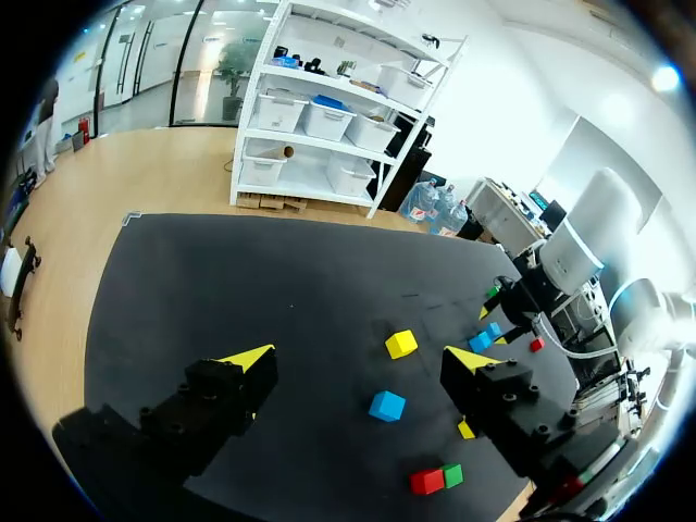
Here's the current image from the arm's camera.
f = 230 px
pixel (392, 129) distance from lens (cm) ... 133.9
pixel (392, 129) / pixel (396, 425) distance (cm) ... 158.1
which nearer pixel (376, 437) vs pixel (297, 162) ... pixel (376, 437)
